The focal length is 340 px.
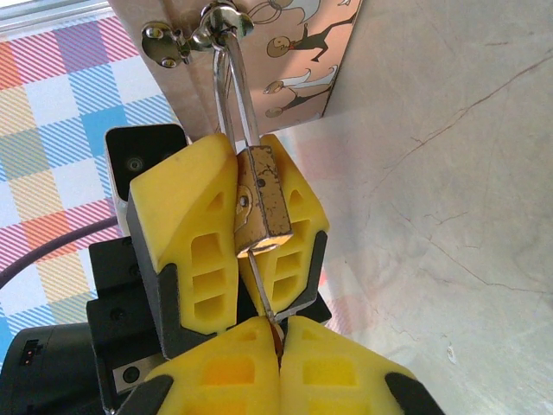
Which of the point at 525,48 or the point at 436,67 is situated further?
the point at 436,67

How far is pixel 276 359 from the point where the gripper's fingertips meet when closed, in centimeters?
2.4

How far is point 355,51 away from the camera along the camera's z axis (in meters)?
0.151

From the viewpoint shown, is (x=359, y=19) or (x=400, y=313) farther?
(x=400, y=313)

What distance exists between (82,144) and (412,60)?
728 millimetres

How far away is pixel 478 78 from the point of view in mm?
87

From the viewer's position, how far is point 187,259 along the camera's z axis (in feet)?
0.314

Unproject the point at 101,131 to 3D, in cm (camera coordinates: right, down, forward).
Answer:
(-35.1, -15.8, 69.3)

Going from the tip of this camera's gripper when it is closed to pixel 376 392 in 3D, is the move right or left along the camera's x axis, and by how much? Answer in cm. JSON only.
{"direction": "right", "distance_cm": 1.6}

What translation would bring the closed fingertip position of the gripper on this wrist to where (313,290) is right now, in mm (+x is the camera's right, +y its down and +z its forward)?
(14, -3, 40)

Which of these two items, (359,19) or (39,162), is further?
(39,162)

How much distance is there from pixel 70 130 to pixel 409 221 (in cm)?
73.6

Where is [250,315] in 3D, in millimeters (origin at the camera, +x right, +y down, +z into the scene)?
(-9, 42, 134)

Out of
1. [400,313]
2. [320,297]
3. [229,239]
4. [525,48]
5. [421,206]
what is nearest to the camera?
[525,48]

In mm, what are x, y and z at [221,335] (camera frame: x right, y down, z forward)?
(-12, 30, 79)

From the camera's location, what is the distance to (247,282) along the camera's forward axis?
0.417 feet

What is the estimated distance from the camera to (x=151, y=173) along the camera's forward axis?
0.103 meters

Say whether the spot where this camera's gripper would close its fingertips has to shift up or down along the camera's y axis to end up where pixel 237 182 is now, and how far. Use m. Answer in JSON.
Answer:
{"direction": "up", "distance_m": 0.042}

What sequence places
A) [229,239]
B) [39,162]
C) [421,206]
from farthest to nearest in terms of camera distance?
[39,162] > [421,206] > [229,239]

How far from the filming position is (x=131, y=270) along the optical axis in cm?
14.5

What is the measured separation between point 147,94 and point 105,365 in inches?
26.42

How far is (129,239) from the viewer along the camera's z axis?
0.503 ft

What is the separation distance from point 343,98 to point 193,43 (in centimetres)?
9.7

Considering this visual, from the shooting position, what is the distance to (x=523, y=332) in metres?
0.098

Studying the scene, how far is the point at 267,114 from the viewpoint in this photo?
7.88 inches

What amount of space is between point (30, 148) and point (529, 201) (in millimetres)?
823

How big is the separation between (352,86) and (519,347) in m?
0.126
